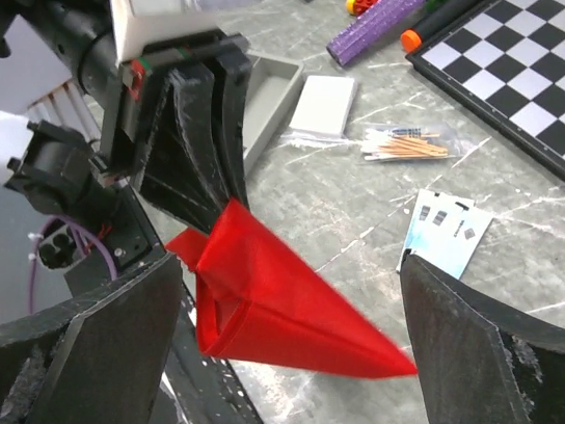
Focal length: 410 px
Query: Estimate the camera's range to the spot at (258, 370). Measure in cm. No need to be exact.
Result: 42
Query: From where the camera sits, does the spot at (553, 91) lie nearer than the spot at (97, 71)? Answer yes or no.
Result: No
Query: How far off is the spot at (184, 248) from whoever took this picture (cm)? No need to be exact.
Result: 28
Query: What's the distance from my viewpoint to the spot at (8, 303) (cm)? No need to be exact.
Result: 54
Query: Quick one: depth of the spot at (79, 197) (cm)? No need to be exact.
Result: 48
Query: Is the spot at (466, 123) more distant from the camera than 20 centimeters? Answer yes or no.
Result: Yes
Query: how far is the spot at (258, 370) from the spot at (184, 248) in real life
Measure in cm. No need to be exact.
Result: 20
